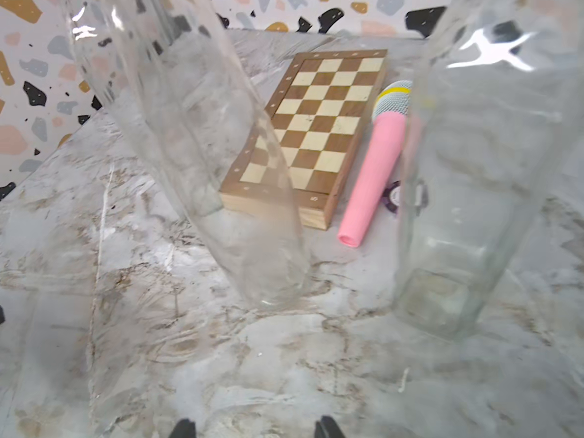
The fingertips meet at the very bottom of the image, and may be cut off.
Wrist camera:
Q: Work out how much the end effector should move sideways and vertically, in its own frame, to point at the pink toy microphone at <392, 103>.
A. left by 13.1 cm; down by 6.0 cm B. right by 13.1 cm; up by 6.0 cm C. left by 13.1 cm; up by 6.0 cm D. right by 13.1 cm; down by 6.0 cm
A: B
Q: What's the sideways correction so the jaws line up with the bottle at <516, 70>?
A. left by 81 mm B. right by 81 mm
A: B
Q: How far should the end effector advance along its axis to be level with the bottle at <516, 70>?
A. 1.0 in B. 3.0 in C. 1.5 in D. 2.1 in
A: D
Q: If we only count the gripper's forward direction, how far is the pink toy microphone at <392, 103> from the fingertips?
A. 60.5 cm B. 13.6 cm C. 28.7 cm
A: C
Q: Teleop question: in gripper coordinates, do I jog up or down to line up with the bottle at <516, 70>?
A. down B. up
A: B
